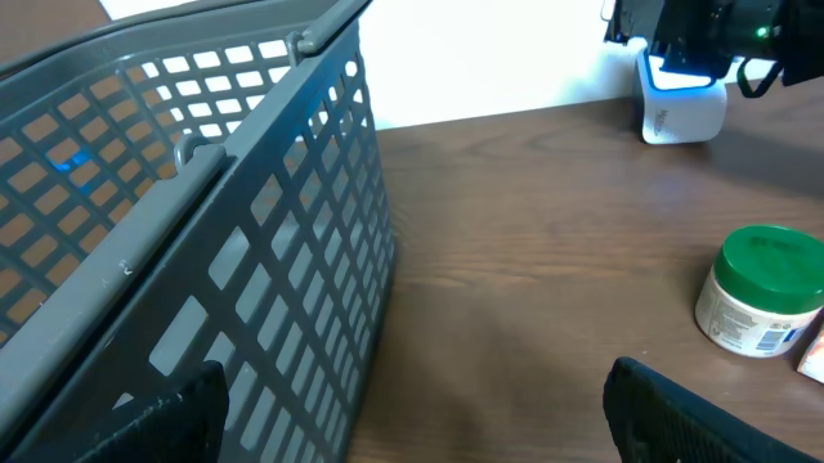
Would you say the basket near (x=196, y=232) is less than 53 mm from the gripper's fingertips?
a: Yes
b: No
b
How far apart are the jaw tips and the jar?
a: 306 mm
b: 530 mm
a
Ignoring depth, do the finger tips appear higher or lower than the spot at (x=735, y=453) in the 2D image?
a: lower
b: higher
b
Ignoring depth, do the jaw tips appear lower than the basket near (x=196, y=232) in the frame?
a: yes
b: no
a
